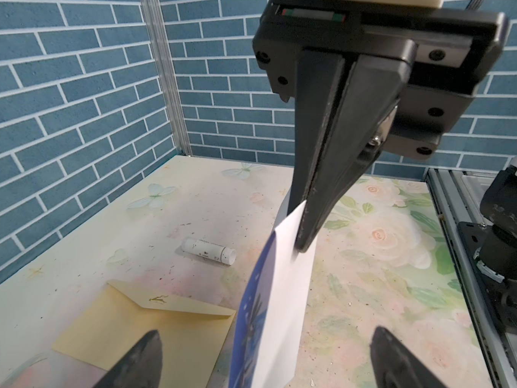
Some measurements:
Pushing it toward the image centre, which direction does the yellow envelope at (131, 310) go: right or left?
right
When laying out callouts, which side of the yellow envelope at (131, 310), right or left, is farther from the gripper?
left
